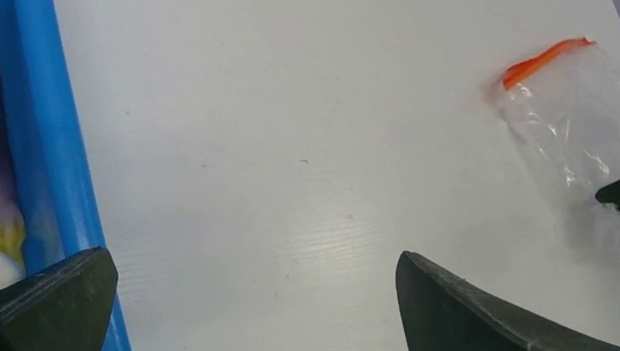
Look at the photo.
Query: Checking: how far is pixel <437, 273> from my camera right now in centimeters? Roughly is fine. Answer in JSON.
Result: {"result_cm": 12}
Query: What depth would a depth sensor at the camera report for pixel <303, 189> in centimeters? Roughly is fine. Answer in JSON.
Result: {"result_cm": 42}
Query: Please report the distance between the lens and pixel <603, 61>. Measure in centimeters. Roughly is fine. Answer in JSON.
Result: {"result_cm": 72}
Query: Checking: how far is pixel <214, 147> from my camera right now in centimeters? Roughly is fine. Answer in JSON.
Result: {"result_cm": 39}
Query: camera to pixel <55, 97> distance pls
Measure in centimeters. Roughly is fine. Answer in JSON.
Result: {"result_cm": 22}
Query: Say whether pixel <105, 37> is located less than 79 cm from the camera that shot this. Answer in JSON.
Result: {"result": true}
